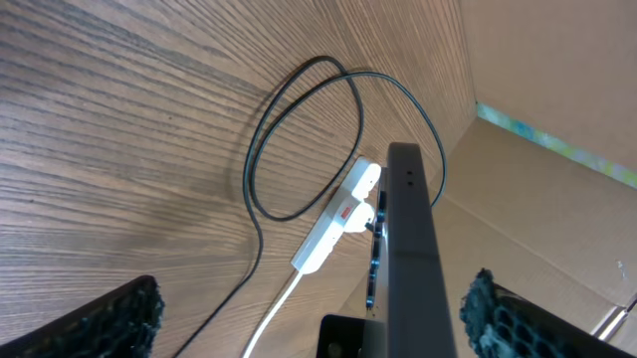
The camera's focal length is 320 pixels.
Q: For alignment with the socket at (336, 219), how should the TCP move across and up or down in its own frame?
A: right: 2.6 centimetres and down: 19.0 centimetres
